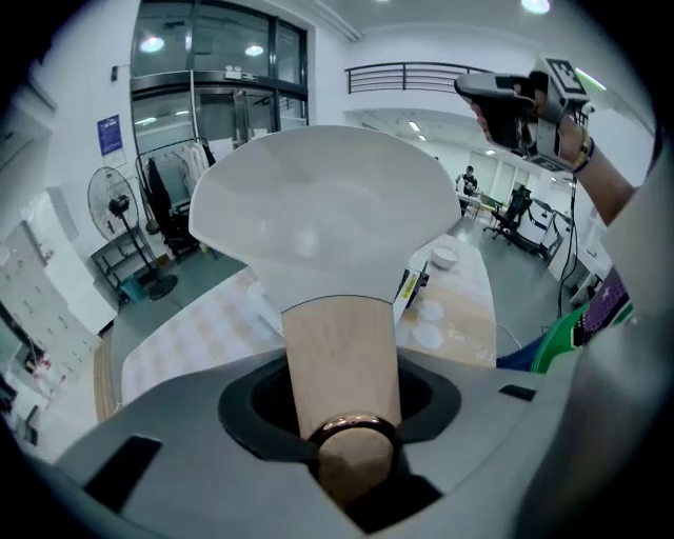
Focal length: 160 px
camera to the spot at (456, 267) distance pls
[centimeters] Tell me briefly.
The spot at (456, 267) sits 48.9 cm from the camera.
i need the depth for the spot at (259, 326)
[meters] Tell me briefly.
The spot at (259, 326) sits 0.317 m from the camera.
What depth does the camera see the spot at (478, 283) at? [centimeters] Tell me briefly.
The depth of the spot at (478, 283) is 42.3 cm.
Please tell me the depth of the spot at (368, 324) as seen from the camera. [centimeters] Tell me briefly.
The spot at (368, 324) sits 13.4 cm from the camera.
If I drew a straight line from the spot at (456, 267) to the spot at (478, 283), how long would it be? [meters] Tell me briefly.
The distance from the spot at (456, 267) to the spot at (478, 283) is 0.095 m.
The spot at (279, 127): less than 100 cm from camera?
Nope.
